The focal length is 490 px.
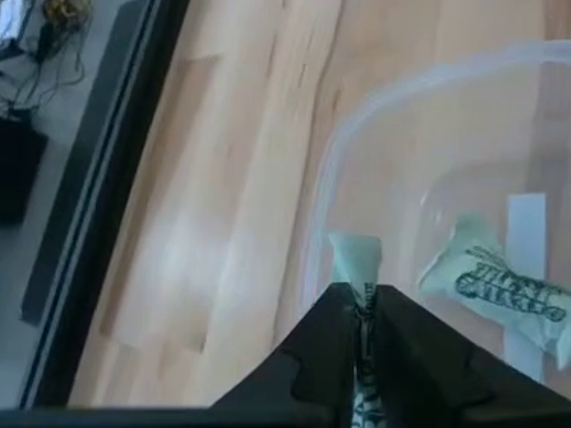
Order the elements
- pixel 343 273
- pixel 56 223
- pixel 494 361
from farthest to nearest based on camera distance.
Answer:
pixel 56 223, pixel 343 273, pixel 494 361

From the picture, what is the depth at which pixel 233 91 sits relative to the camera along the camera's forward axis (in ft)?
0.895

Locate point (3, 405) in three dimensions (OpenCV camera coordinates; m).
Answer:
(-1.107, 0.758, 1.991)

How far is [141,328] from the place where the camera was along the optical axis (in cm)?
26.3

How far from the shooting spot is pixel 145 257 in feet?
0.913

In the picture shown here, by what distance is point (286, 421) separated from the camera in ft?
0.113

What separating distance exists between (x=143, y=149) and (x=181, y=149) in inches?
1.44

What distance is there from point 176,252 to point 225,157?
5.6 cm

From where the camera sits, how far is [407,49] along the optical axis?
20.8 cm

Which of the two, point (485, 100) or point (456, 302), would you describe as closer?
point (456, 302)

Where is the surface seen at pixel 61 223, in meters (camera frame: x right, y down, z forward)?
(-0.922, 0.041, 2.092)

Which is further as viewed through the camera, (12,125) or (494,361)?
(12,125)

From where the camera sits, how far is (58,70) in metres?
2.543

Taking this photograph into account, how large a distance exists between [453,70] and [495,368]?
0.152 m

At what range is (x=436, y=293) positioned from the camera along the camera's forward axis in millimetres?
162

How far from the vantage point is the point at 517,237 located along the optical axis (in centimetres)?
15.5

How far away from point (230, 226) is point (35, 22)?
2997 mm

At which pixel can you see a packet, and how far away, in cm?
[356, 269], 10.3 cm
